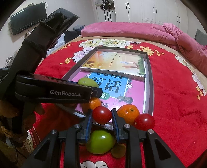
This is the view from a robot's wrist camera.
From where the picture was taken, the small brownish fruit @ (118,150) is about 0.098 meters away.
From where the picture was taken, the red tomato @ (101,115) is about 0.102 meters away.
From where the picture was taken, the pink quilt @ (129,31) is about 0.477 meters away.
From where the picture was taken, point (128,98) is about 0.169 meters away.
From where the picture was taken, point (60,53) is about 0.398 meters away.
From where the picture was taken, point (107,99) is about 0.173 meters away.
